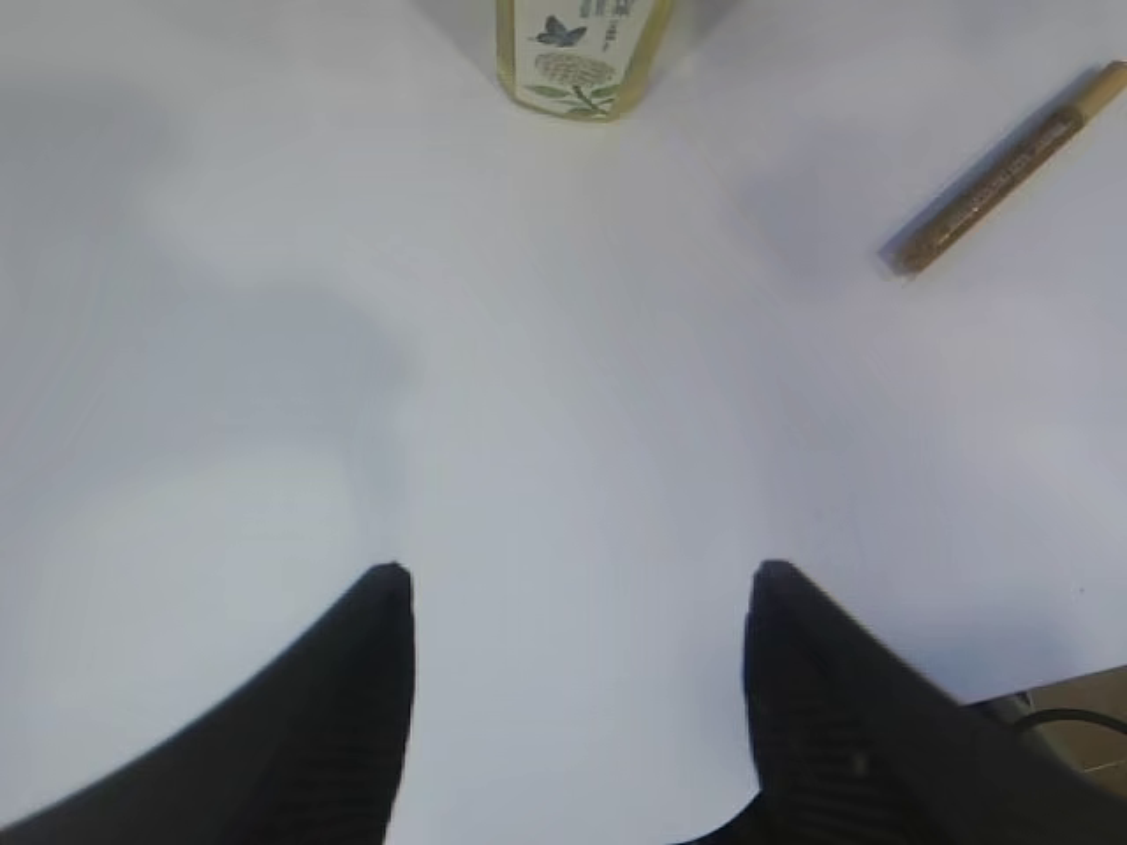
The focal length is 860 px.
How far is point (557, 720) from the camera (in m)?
0.336
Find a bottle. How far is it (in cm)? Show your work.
Pixel: (573, 57)
Edges: (499, 60), (652, 60)
Span in pixels = 652 - 499 = 153 px
Physical span ~ 5.5 cm
Distance from the camera = focal length * physical span / span in pixels = 860 * 5.5 / 153 = 30.9 cm
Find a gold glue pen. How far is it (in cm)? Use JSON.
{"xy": [1018, 162], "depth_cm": 34.9}
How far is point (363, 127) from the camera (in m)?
0.341
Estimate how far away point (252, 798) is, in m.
0.067
